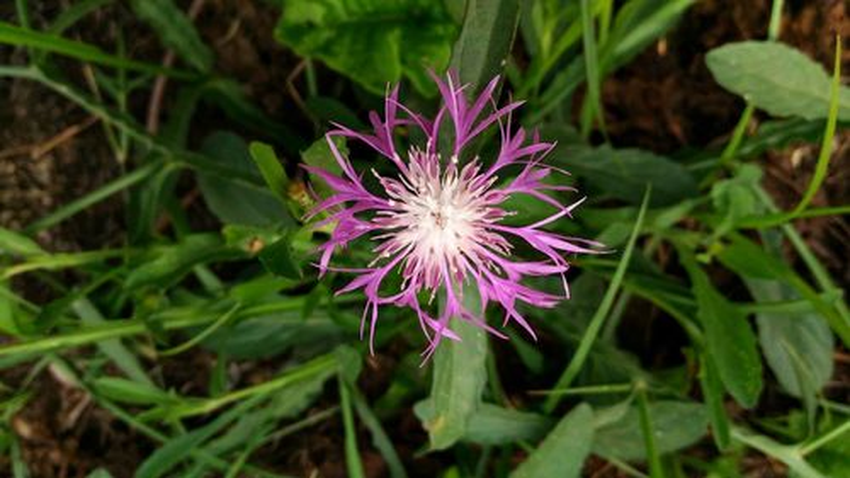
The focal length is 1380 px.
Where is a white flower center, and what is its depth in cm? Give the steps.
Pixel: (437, 220)
Edges: (436, 157), (439, 284)
Span in pixels = √((439 - 436)² + (284 - 157)²) = 127 px
True span ≈ 2.0 cm
Depth = focal length · true span / span in pixels = 1380 · 2.0 / 127 = 21.7 cm
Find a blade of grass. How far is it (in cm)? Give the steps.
Pixel: (599, 313)
Edges: (551, 412), (650, 189)
Span in pixels = √((650 - 551)² + (412 - 189)²) = 244 px
True span ≈ 4.6 cm
Depth = focal length · true span / span in pixels = 1380 · 4.6 / 244 = 26.0 cm
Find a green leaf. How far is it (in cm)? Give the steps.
Pixel: (779, 329)
Edges: (742, 239), (818, 390)
Span in pixels = √((818 - 742)² + (390 - 239)²) = 169 px
True span ≈ 3.4 cm
Depth = focal length · true span / span in pixels = 1380 · 3.4 / 169 = 27.8 cm
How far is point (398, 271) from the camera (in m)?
0.22
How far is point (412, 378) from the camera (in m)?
0.29
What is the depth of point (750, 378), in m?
0.25
